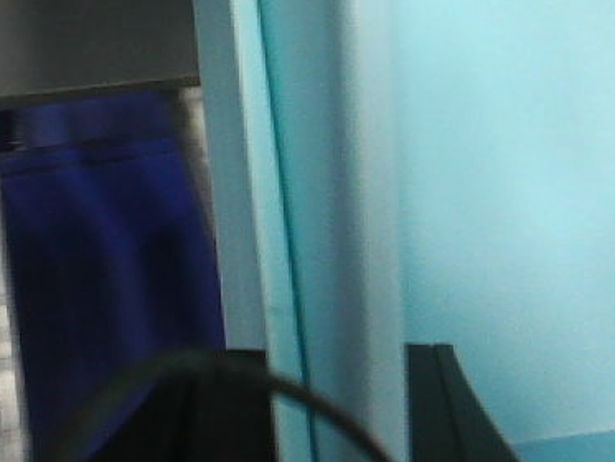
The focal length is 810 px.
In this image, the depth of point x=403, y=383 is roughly 3.4 inches.
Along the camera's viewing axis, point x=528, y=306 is 7.8 inches out.
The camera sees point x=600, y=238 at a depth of 8.0 inches.
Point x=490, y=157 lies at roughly 7.5 inches from the camera.
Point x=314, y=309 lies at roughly 3.9 inches from the camera.
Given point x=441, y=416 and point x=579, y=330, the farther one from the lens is point x=579, y=330.
